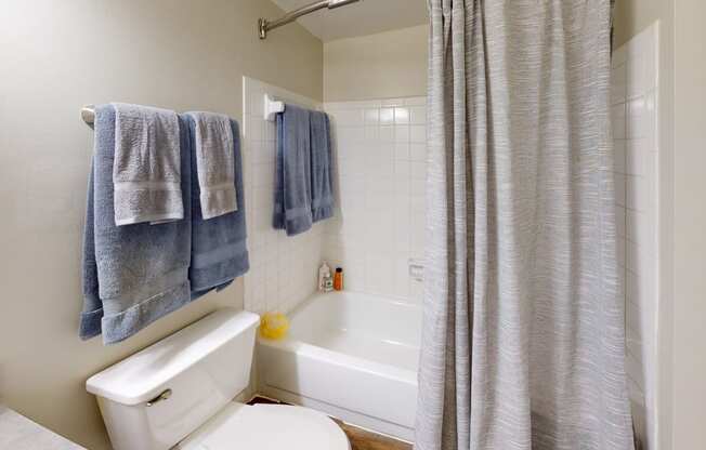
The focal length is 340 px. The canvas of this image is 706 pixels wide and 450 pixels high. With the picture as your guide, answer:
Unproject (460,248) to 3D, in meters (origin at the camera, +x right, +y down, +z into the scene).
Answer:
(0.34, 0.07, 1.06)

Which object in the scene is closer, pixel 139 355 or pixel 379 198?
pixel 139 355

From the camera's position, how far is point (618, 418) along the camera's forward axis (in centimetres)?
95

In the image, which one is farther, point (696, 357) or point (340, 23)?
point (340, 23)

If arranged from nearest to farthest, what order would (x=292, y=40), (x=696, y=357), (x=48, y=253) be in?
(x=696, y=357) → (x=48, y=253) → (x=292, y=40)

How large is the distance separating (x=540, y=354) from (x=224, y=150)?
135cm

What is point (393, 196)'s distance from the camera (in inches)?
90.8

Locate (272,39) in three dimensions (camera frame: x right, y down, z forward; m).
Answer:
(-0.44, -1.01, 1.85)

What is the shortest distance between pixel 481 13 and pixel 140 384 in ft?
5.00

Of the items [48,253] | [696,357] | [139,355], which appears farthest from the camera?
[139,355]

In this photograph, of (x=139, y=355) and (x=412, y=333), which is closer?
(x=139, y=355)

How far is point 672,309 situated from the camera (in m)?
0.84

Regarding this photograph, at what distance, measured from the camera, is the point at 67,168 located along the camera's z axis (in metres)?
1.00

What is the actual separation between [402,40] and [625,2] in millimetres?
1348

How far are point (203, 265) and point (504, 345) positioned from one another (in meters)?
1.07

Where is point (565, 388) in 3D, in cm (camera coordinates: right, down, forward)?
(69, 53, 110)

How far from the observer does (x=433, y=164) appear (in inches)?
42.1

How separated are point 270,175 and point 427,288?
3.77 ft

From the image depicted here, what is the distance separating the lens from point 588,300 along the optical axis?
1061 millimetres

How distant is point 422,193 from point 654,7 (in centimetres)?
142

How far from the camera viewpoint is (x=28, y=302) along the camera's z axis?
3.06 ft

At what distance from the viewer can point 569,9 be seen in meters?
1.03

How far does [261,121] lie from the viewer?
1792mm
